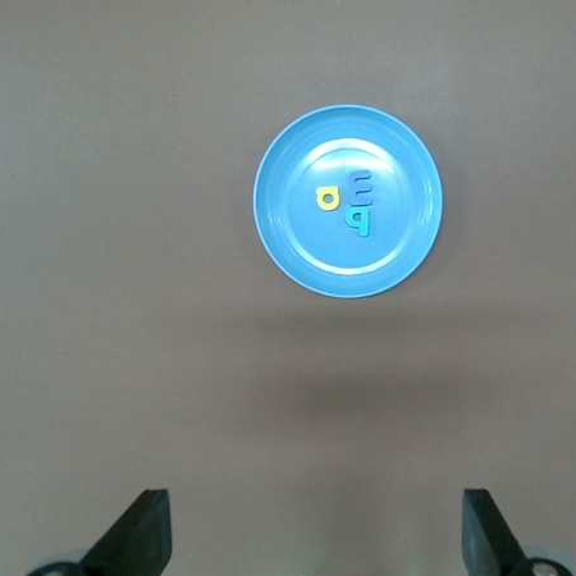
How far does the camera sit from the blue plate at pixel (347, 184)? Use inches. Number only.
21
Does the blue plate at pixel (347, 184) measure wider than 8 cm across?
Yes.
